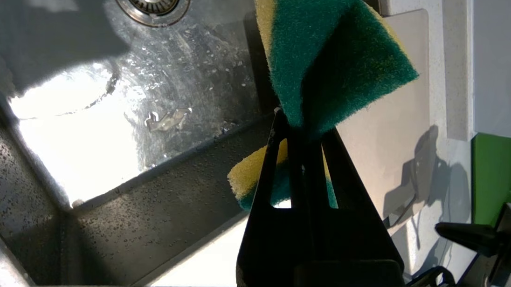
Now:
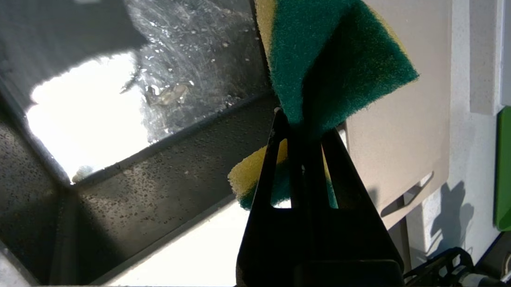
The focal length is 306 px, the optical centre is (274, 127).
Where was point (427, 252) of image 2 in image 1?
[411, 271]
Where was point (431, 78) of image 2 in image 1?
[412, 106]
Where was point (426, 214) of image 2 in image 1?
[410, 234]
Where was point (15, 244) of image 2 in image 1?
[31, 269]
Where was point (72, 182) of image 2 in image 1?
[72, 207]
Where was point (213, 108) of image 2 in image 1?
[210, 133]
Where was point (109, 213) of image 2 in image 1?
[112, 237]
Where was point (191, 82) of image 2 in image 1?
[190, 109]
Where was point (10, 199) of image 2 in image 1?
[23, 224]
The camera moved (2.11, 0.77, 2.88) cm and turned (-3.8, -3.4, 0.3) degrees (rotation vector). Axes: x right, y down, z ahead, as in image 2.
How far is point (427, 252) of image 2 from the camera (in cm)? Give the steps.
In image 1: (411, 271)
Lens distortion: small
Without the rotation = (411, 271) rotated by (3.8, 3.4, -0.3) degrees = (430, 250)
Shift in x = 430 − 427 = 3 px, too small to triangulate
Depth ≈ 60.2 cm
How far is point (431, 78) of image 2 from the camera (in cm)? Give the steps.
In image 1: (412, 106)
Lens distortion: small
Without the rotation = (412, 106) rotated by (3.8, 3.4, -0.3) degrees = (435, 84)
Shift in y = 84 − 78 = 6 px, too small to triangulate
Depth ≈ 46.4 cm
